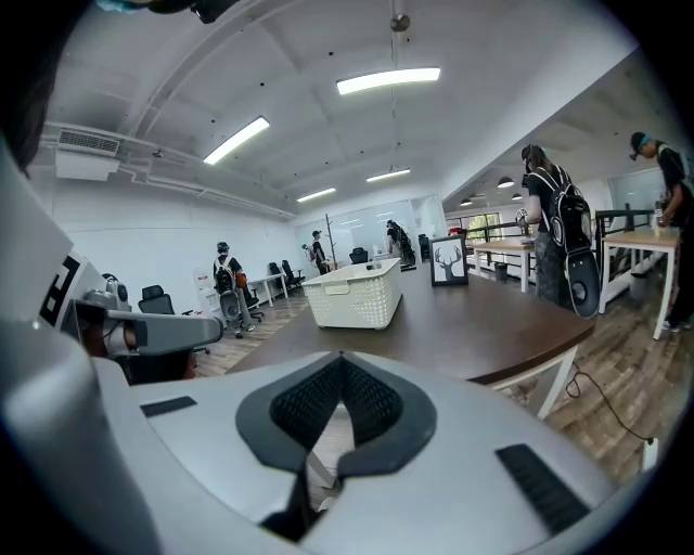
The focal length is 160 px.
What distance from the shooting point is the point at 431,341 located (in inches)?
11.93

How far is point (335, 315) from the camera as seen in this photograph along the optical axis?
0.448 m

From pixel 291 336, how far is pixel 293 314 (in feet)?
9.320

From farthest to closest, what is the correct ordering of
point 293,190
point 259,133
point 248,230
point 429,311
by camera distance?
point 293,190, point 248,230, point 259,133, point 429,311

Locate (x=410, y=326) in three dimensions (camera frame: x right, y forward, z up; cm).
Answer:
(16.8, 38.7, -13.7)

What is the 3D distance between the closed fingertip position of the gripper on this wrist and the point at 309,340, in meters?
0.352

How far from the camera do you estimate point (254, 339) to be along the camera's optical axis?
2.193 metres

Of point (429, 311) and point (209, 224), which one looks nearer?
point (429, 311)

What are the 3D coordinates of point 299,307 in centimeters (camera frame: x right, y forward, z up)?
(-98.9, 355.0, -76.9)

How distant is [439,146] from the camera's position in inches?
137.33

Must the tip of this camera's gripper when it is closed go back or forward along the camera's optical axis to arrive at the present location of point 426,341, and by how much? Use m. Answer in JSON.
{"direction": "forward", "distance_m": 0.201}

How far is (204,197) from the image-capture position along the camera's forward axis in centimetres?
293.2

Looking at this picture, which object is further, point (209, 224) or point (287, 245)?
point (287, 245)

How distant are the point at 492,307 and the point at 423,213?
524.0cm

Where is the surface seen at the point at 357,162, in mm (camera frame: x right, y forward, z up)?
(397, 4398, 3349)

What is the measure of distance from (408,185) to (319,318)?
552.6 cm

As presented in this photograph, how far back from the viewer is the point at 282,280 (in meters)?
4.701

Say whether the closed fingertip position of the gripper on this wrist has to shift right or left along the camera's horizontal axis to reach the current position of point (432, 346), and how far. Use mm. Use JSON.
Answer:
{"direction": "right", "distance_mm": 182}

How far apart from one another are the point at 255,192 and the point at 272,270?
2.392 meters

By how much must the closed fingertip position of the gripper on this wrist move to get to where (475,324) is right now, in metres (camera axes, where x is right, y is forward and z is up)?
(0.307, 0.201, -0.065)

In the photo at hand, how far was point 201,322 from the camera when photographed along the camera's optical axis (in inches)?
4.83

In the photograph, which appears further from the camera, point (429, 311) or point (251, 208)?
point (251, 208)

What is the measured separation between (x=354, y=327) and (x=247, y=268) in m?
4.387

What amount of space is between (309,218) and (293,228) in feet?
2.541

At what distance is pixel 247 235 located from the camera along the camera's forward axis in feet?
13.527

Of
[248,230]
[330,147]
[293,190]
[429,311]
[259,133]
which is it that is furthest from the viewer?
[293,190]

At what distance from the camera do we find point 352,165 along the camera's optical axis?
4.480 meters
